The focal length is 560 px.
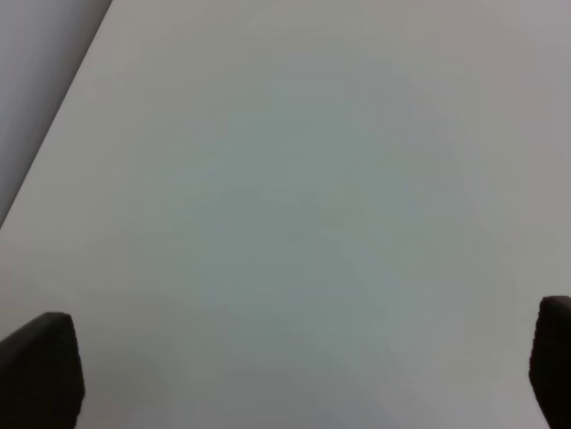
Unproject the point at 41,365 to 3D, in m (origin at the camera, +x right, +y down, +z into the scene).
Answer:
(-0.044, 0.027, 0.103)

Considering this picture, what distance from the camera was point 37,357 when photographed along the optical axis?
10.1cm

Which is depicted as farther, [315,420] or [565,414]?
[315,420]

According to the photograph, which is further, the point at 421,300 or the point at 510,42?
the point at 510,42

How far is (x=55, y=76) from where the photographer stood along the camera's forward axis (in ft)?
1.574

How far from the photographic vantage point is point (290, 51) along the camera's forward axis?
19.30 inches

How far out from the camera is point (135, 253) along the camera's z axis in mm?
395

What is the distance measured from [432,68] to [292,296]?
0.783 ft

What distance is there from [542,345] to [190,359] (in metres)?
0.274

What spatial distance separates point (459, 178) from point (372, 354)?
154mm

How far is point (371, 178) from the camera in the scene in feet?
1.390

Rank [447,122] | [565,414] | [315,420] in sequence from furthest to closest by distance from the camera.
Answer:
1. [447,122]
2. [315,420]
3. [565,414]

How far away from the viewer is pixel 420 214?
40.8 centimetres

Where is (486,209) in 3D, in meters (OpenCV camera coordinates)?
(0.146, -0.004, 0.409)

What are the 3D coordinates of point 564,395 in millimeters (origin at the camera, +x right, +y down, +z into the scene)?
(54, 35, 108)

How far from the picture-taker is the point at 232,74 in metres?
0.477

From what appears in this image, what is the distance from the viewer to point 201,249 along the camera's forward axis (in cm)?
39.6

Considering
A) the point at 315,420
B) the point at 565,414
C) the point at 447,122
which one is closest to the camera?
the point at 565,414

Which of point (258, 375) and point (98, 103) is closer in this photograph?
point (258, 375)

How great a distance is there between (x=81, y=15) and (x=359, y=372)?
0.382 m

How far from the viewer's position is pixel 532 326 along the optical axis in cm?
36.3

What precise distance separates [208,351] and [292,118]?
0.649 feet

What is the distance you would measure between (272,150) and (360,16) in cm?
16.9
